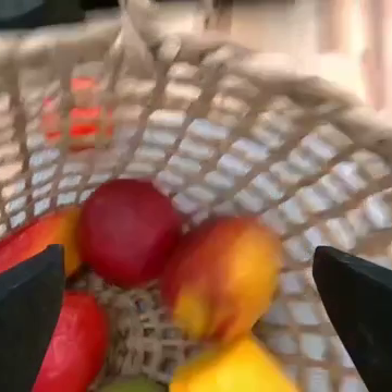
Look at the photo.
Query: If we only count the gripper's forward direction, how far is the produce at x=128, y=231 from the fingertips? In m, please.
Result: Roughly 0.13 meters.
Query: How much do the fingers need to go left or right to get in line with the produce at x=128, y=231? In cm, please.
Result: 3 centimeters left.
